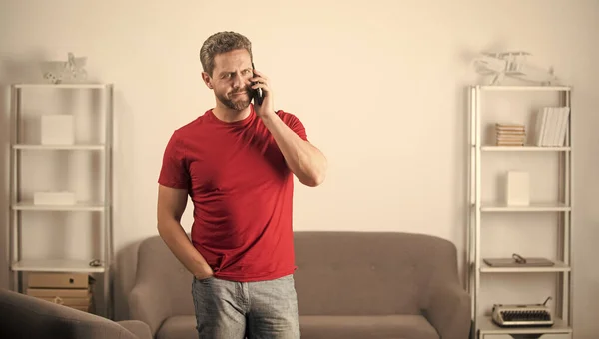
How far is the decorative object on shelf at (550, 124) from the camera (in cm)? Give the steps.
Endpoints: (552, 106), (552, 146)
Real size ≈ 23.2 cm
Size in pixels = 146 - 106 = 40 px
Focal length ≈ 770 px
Distance = focal length · real size / size in pixels = 770 · 23.2 / 40 = 446.6 cm
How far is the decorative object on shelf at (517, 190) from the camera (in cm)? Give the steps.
Endpoints: (517, 171), (517, 206)
Real size ≈ 21.0 cm
Size in pixels = 206 - 171 = 35 px
Distance = focal length · real size / size in pixels = 770 · 21.0 / 35 = 462.0 cm
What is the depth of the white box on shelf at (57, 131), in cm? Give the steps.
Endpoints: (40, 129), (74, 129)
Real size ≈ 19.9 cm
Size in pixels = 74 - 40 = 34 px
Distance = focal length · real size / size in pixels = 770 · 19.9 / 34 = 450.7 cm
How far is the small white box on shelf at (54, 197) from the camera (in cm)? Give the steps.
Endpoints: (33, 198), (76, 198)
Real size ≈ 25.1 cm
Size in pixels = 76 - 33 = 43 px
Distance = focal length · real size / size in pixels = 770 · 25.1 / 43 = 449.5 cm
